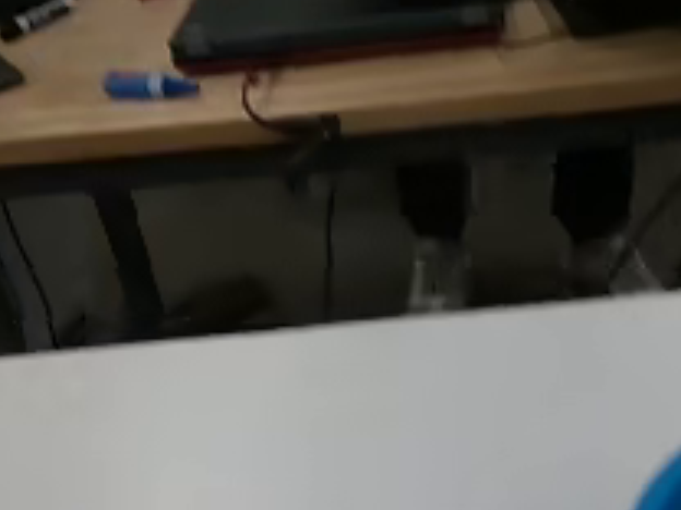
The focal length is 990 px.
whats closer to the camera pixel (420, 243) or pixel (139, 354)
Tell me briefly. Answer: Pixel (139, 354), it seems.
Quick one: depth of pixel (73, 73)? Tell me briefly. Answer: It's 1.12 m away.
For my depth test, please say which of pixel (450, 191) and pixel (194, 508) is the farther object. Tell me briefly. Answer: Pixel (450, 191) is farther.
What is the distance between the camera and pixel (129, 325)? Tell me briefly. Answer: 1.88 m from the camera.
